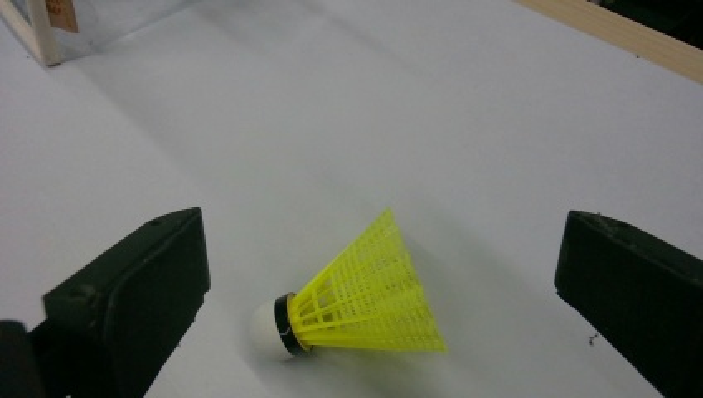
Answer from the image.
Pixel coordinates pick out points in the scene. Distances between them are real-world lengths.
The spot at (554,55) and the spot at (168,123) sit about 0.291 metres from each other.
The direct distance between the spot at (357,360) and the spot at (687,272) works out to 0.134 metres.
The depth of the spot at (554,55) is 0.280 metres.
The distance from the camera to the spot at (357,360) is 0.167 metres.
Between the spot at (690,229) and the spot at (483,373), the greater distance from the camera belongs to the spot at (690,229).
